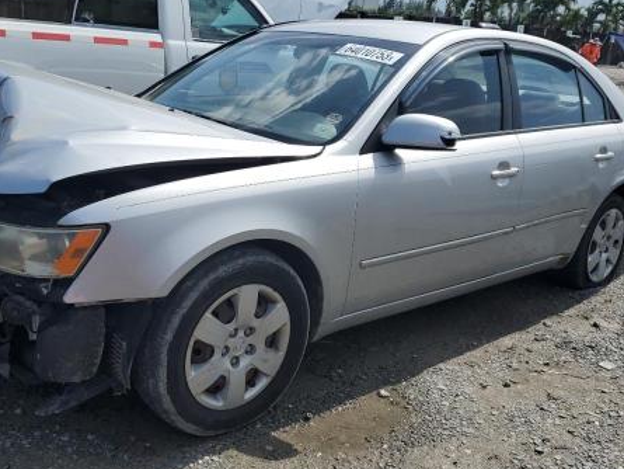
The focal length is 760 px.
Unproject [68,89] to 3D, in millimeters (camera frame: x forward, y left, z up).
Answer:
(3312, 1081, 643)

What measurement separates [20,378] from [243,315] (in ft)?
2.86

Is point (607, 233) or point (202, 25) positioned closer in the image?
point (607, 233)

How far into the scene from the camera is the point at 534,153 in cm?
431

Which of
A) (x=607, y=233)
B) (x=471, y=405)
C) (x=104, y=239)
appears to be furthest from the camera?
(x=607, y=233)

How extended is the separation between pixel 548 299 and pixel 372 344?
62.8 inches

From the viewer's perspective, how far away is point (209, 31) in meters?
7.51

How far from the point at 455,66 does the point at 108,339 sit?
2.31m

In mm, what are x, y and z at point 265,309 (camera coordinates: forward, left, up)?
(3150, 193, -313)

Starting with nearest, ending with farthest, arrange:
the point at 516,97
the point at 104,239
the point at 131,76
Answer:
the point at 104,239 < the point at 516,97 < the point at 131,76

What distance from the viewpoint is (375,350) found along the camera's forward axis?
4.13 metres

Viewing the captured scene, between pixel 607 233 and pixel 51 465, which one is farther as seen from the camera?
pixel 607 233

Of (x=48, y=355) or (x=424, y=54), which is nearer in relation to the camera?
(x=48, y=355)

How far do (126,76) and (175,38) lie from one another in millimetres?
660

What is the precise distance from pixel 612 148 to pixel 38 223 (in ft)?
12.3

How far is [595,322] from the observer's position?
483 centimetres

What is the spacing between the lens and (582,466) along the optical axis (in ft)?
10.7

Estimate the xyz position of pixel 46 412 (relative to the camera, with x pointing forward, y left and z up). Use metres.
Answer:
(2.75, 0.97, -0.65)

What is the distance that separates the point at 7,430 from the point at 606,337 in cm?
340

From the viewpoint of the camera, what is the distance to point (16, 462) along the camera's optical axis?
2866 mm

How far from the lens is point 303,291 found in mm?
3213

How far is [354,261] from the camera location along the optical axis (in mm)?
3424

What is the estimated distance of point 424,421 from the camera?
347 centimetres
